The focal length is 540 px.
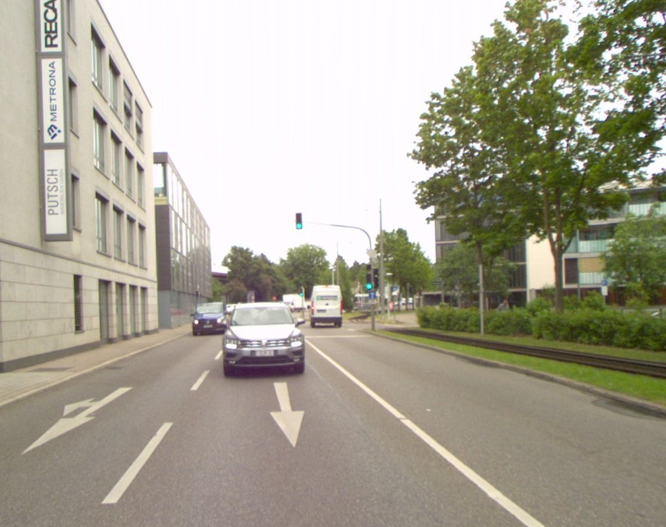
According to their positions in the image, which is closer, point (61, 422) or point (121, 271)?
point (61, 422)

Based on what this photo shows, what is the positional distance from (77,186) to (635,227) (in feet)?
132

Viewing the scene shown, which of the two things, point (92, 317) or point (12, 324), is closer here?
point (12, 324)

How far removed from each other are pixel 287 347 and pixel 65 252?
9.41 m

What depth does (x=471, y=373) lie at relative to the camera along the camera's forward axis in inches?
534

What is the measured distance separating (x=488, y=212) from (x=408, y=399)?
17.7m

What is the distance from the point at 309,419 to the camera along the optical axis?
7.97 metres

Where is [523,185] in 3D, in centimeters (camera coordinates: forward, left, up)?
(2318, -730, 301)

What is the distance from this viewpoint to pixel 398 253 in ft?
225

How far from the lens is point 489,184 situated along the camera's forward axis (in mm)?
26887

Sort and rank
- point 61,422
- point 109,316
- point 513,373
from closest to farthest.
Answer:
point 61,422 < point 513,373 < point 109,316

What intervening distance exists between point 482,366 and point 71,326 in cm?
1283

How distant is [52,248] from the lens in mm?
15885

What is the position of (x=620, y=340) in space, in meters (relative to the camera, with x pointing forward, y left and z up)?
(16.51, -7.96, -2.25)

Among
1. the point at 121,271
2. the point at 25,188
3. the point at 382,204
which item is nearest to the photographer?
the point at 25,188

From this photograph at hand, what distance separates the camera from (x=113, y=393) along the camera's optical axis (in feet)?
34.2

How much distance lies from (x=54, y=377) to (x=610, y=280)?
156 ft

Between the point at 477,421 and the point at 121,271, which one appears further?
the point at 121,271

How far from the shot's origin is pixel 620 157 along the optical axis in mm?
17418

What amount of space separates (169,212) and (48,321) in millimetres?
26058

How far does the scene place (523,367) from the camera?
1380cm

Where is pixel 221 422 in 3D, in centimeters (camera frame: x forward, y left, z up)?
(756, 166, -230)

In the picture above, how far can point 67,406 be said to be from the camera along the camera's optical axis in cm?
914
